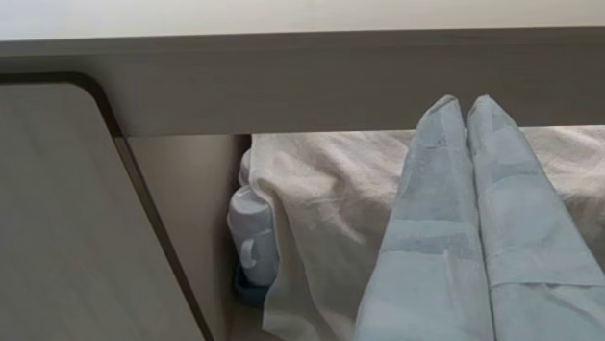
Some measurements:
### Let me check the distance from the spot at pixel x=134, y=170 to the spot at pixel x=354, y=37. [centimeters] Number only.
25

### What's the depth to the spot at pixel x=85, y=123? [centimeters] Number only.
55

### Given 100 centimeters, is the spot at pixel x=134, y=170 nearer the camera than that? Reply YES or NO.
YES

